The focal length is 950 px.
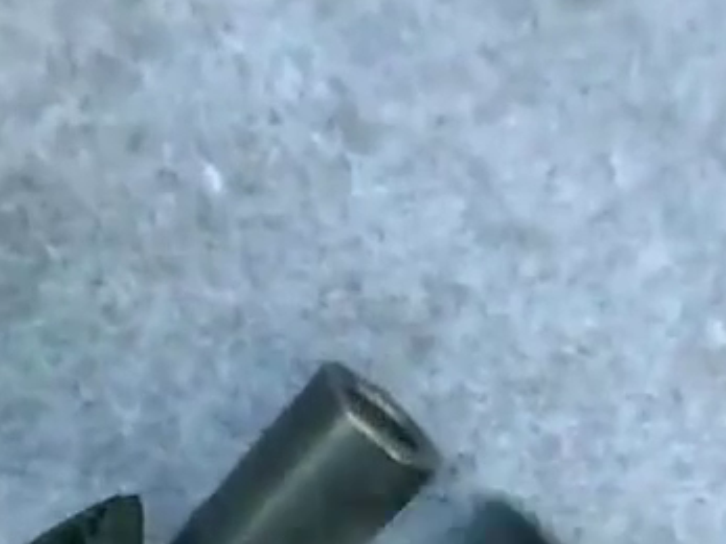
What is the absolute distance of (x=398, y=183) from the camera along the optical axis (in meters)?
0.11

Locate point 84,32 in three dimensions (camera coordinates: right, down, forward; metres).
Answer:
(-0.030, -0.026, 0.103)

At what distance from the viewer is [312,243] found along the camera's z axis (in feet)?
0.36

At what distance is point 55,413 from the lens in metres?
0.11

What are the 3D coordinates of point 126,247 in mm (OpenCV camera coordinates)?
(-28, -3, 109)

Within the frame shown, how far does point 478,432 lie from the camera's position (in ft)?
0.39

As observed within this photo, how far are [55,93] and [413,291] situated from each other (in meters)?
0.05

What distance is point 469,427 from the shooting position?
118 millimetres

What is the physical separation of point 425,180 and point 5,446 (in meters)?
0.06

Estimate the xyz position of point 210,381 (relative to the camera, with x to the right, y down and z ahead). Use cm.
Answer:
(-1.9, 1.3, 11.4)

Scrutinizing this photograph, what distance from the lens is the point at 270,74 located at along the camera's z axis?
10.6 cm

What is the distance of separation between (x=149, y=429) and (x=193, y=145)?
0.117ft

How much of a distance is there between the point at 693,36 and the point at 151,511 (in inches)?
3.28

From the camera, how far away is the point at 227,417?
116 mm

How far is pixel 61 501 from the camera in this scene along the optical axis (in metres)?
0.12

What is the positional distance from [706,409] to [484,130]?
4.4cm

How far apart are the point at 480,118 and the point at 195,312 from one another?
0.04 metres

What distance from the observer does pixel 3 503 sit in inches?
4.59
